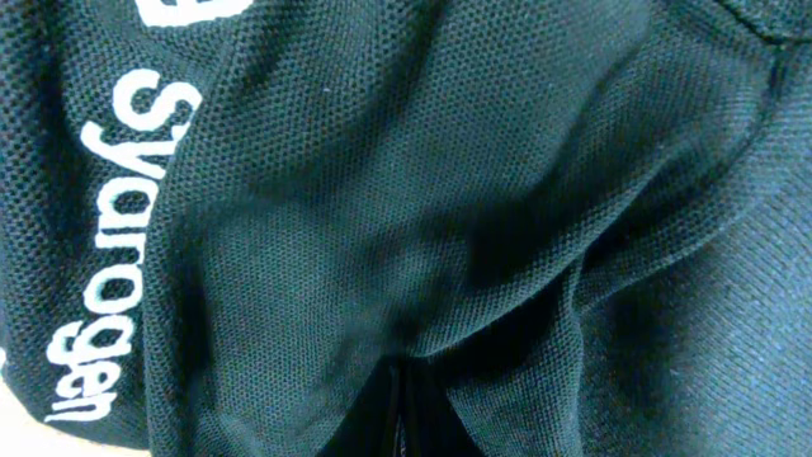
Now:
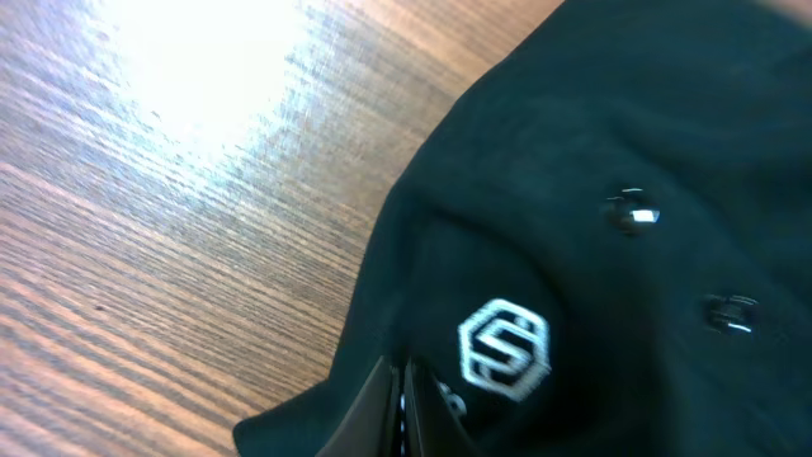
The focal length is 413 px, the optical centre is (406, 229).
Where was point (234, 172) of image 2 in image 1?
out of view
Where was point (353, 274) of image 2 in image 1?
out of view
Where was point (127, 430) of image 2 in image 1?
out of view
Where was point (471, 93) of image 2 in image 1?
out of view
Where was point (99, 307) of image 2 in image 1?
out of view
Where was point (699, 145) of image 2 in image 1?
out of view
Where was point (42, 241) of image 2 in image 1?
out of view
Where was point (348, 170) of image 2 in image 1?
out of view
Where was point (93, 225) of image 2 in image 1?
out of view
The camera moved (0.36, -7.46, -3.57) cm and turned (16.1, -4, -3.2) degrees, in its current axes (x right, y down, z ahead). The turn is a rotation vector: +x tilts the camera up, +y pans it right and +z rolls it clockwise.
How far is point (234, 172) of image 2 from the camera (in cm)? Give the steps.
Match in image 1: out of view, so can't triangulate
Estimated depth: about 13.1 cm
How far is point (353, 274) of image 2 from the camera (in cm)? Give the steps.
Match in image 1: out of view, so can't triangulate
Estimated depth: about 13.7 cm
